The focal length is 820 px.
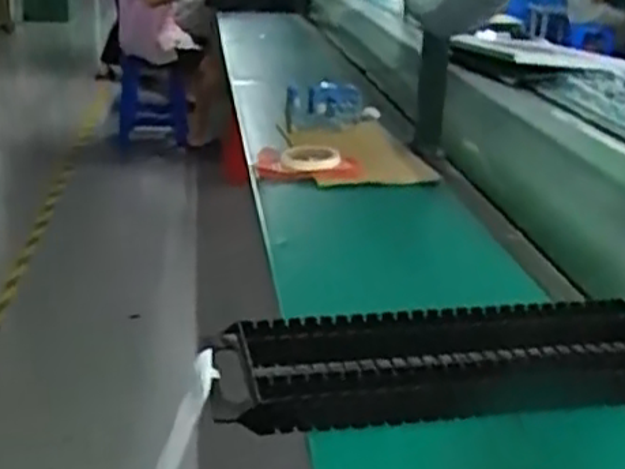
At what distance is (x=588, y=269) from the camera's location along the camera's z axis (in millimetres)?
1776

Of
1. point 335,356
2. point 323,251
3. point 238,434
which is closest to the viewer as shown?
point 238,434

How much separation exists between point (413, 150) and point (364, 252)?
1.448 feet

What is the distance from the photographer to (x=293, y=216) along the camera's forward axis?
115.5 centimetres

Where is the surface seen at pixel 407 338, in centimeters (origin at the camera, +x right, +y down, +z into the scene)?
(8.8, 9.6, 75.3)

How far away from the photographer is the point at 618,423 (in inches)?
27.25

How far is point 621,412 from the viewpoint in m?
0.694

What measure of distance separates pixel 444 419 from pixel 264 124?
5.399 feet

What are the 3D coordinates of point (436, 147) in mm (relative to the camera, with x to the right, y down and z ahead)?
(223, -155, 1472)

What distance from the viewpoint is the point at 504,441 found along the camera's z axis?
27.03 inches

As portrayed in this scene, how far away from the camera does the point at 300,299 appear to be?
1.091 metres

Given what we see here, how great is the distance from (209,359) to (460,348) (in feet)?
0.781

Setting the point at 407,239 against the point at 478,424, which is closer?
the point at 478,424

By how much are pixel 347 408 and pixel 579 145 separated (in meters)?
1.359

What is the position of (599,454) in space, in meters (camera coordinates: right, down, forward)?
(0.242, 0.185, 0.690)

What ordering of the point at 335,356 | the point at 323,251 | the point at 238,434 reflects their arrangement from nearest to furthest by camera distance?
the point at 238,434
the point at 335,356
the point at 323,251

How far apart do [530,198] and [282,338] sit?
1237mm

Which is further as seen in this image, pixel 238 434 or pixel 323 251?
pixel 323 251

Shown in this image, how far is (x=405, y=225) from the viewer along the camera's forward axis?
1.187 meters

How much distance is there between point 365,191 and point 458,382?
58.9 centimetres

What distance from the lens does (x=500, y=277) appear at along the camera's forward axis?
1142 mm

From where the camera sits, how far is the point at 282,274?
1078 millimetres

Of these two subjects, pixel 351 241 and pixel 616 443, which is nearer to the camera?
pixel 616 443
